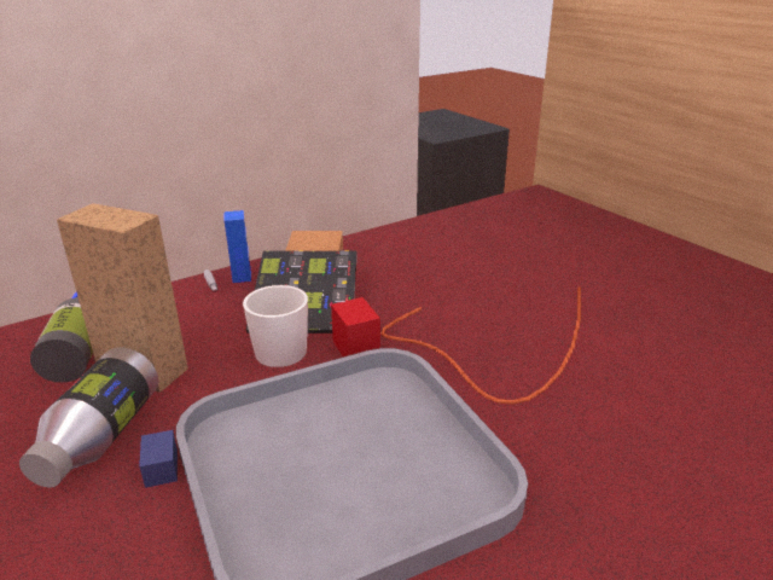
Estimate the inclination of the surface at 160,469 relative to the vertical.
1 deg

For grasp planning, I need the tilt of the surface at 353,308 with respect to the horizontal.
0 deg

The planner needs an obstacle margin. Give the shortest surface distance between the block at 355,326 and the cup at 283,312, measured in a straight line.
0.9 in

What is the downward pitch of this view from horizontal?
29 deg

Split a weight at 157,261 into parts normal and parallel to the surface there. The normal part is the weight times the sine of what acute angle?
0 deg

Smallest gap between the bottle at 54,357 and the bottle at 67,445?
1.2 in

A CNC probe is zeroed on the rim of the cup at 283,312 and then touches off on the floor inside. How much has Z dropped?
1.9 in

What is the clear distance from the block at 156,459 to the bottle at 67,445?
0.8 in

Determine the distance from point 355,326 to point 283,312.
3.3 in

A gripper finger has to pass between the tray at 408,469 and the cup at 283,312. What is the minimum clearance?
1.3 in

